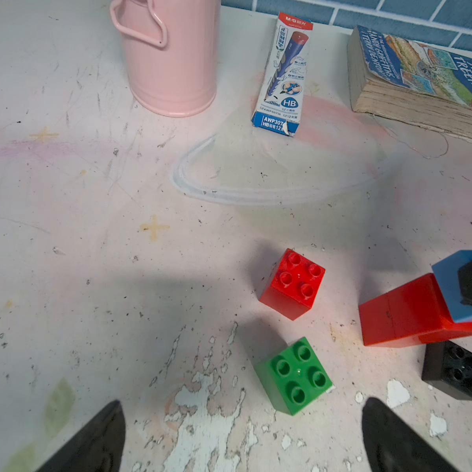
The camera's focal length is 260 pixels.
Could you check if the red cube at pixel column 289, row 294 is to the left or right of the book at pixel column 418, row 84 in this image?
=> left
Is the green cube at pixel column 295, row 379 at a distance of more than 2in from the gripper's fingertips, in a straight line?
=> Yes
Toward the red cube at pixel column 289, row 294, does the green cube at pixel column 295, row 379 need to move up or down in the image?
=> up
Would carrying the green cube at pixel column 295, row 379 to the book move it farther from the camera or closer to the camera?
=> farther
